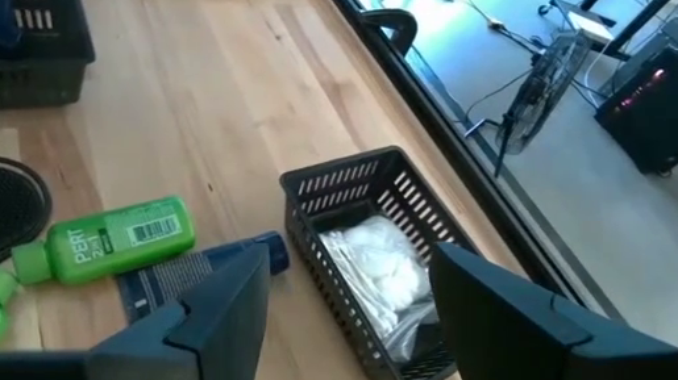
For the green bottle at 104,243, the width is 3.6 centimeters.
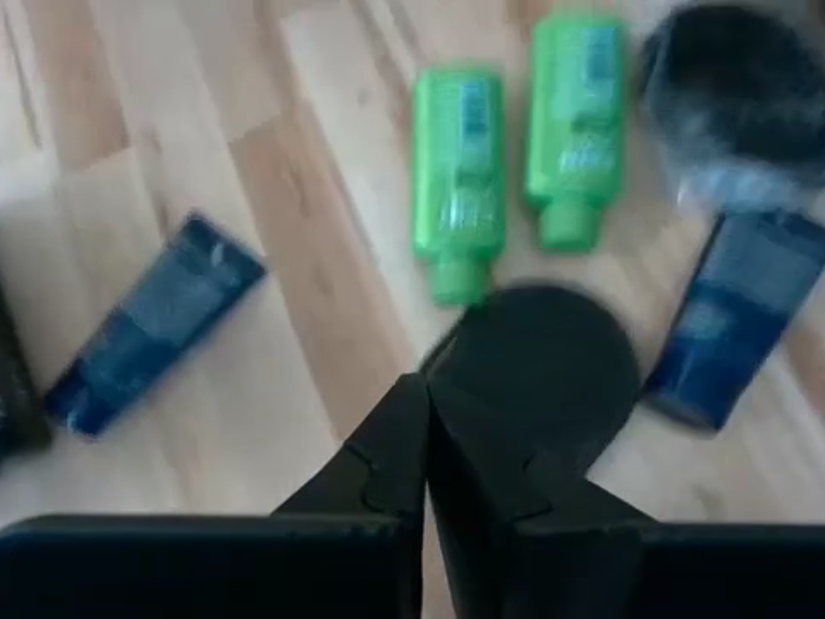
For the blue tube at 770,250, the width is 3.7 centimeters.
